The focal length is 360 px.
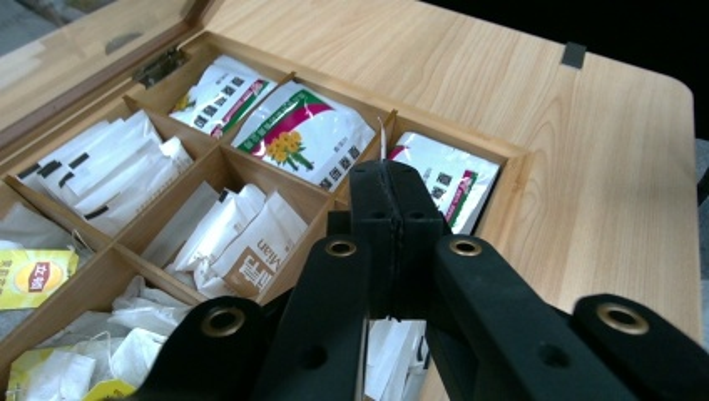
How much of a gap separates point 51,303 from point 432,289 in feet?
0.467

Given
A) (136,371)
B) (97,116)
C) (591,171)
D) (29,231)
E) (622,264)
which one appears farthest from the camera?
(591,171)

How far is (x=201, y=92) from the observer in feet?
0.710

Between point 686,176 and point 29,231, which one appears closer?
point 29,231

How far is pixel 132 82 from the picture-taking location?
20.8 centimetres

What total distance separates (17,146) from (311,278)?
18.8 centimetres

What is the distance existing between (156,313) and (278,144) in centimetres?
10.0

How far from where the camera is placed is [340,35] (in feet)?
1.278

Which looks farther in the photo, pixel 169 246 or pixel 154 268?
pixel 169 246

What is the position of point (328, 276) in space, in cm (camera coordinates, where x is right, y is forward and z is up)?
(-0.5, 6.9, -1.5)

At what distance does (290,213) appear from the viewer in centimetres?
18.8

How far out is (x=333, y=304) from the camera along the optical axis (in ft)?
0.203

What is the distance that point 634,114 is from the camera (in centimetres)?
33.8

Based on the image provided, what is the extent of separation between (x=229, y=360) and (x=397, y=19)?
440mm

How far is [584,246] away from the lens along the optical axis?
250 millimetres

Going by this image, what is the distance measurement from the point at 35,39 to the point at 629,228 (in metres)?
0.371

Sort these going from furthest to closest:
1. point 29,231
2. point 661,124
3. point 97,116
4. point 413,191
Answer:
1. point 661,124
2. point 97,116
3. point 29,231
4. point 413,191

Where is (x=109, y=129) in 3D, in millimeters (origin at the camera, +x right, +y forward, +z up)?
(-129, 191, 38)

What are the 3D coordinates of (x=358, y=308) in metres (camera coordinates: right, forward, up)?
(0.001, 0.061, -0.018)

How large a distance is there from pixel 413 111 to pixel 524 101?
0.612 feet

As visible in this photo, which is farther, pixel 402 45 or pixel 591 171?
pixel 402 45

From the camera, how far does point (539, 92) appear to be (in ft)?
1.147

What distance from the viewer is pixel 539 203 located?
0.270m
